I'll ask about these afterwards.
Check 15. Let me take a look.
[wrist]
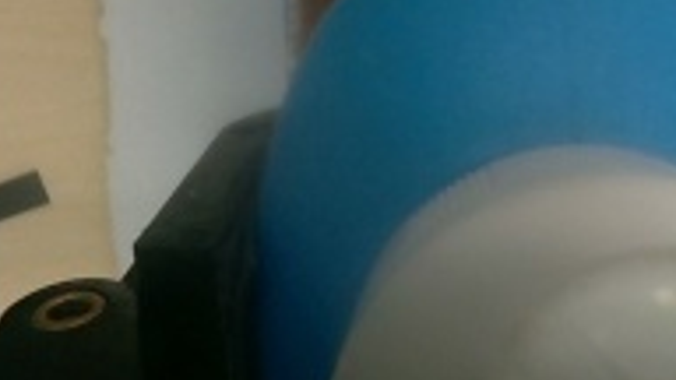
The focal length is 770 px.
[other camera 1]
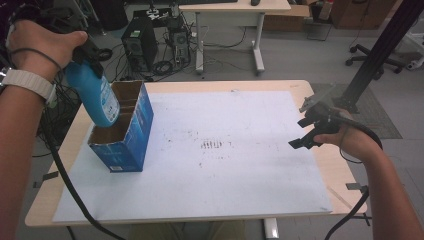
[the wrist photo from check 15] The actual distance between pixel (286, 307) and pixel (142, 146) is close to 386 mm.
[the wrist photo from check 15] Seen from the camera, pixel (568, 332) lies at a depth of 53 mm.
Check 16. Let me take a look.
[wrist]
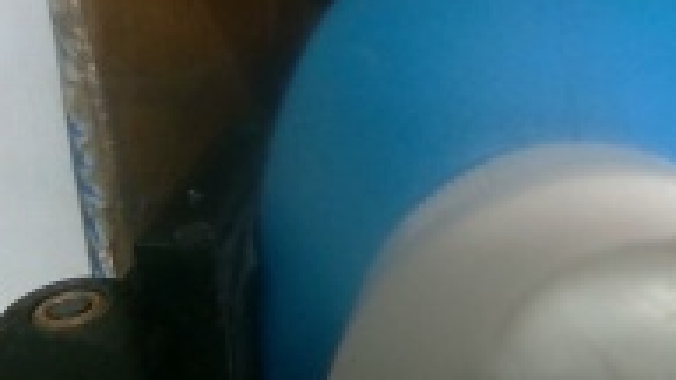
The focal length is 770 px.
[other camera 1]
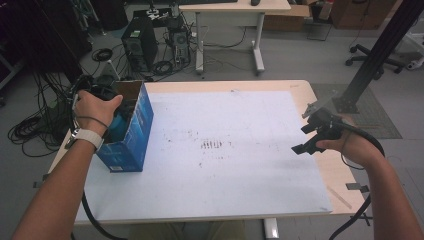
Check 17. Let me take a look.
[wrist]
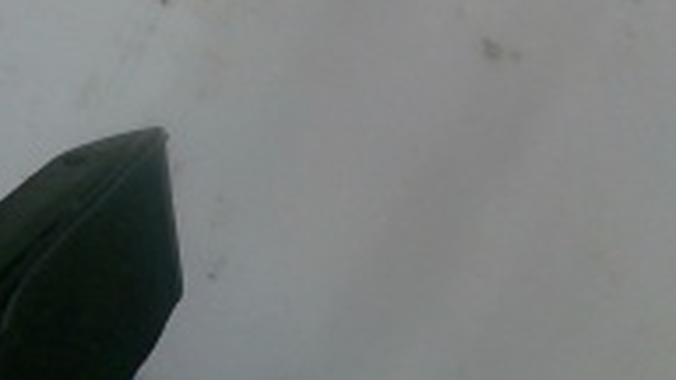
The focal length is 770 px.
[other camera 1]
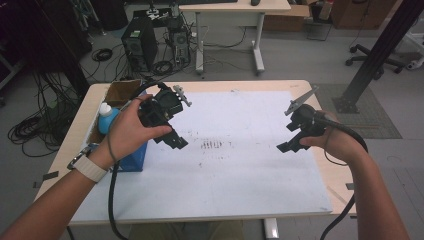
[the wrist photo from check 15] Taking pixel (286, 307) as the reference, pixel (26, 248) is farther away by 402 mm.
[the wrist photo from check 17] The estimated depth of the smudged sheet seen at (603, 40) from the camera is 292 mm.
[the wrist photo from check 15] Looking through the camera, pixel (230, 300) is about 82 mm away.
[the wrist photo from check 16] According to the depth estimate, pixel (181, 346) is 82 mm from the camera.
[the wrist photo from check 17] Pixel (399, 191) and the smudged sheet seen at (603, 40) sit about 102 mm from each other.
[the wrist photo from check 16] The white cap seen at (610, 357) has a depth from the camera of 54 mm.
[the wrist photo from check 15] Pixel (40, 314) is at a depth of 77 mm.
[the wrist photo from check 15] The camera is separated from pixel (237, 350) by 84 mm.
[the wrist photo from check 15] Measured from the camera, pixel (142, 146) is 454 mm away.
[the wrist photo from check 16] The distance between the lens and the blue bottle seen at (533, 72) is 78 mm.
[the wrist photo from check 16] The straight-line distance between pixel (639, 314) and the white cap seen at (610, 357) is 4 mm.
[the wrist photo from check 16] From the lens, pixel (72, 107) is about 92 mm away.
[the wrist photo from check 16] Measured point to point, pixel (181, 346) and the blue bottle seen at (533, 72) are 46 mm apart.
